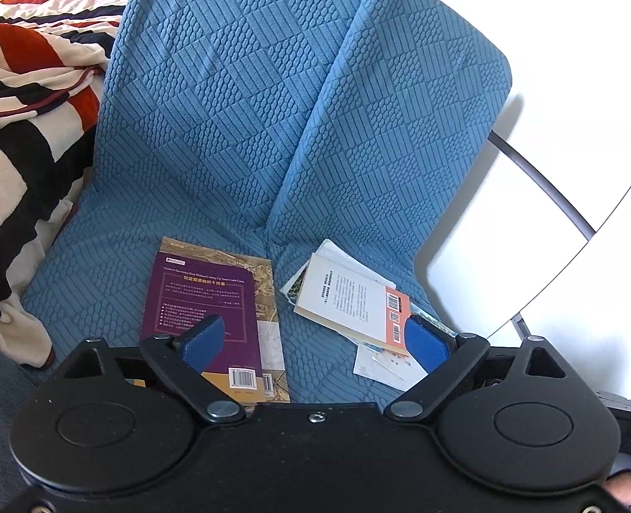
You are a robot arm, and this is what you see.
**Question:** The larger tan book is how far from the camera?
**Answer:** I'd estimate 0.492 metres.

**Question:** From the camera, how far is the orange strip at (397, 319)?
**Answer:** Somewhere near 0.540 metres.

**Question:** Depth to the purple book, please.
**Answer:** It's 0.409 metres away.

